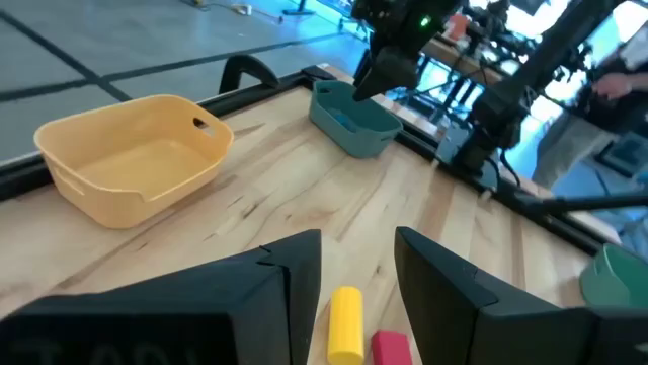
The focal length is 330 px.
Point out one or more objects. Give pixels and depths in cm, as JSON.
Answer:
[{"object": "red block", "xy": [390, 348], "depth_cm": 28.4}, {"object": "orange-yellow tray", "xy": [131, 162], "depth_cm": 34.6}, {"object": "yellow bar", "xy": [346, 322], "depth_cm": 27.5}]

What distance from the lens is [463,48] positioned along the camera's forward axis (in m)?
1.80

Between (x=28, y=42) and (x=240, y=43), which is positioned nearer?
(x=28, y=42)

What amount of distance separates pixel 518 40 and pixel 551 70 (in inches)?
77.80

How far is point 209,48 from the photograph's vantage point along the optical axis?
103.92 inches

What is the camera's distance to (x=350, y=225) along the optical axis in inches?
16.05

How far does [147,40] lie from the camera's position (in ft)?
7.81

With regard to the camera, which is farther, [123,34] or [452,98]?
[452,98]

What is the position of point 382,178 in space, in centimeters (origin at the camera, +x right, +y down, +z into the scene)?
(8.6, -1.1, 51.5)

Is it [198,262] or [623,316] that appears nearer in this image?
[623,316]

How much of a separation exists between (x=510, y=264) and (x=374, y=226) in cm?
22.0

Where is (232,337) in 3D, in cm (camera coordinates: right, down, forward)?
(-1.0, 1.6, 3.6)

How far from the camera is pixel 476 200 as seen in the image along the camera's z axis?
57.6 centimetres

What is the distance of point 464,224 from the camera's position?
0.51 metres

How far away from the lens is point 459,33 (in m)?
1.92

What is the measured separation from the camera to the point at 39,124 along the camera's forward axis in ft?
4.68

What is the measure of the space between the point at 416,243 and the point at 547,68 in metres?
0.56

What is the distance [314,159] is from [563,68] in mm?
411
